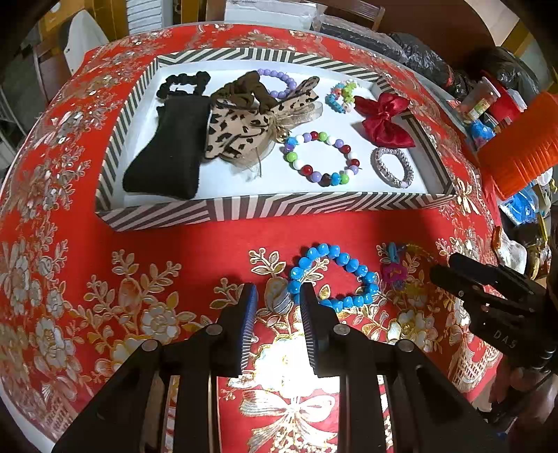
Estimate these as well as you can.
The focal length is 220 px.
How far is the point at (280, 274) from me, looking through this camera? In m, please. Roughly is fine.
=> around 0.15 m
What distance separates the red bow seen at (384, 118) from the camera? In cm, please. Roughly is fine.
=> around 21 cm
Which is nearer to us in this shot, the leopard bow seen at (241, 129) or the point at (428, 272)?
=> the leopard bow seen at (241, 129)
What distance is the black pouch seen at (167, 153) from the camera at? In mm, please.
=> around 125 mm
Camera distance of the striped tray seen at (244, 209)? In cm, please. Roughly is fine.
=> around 14 cm
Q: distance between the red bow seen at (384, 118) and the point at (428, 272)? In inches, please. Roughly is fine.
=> around 7 in
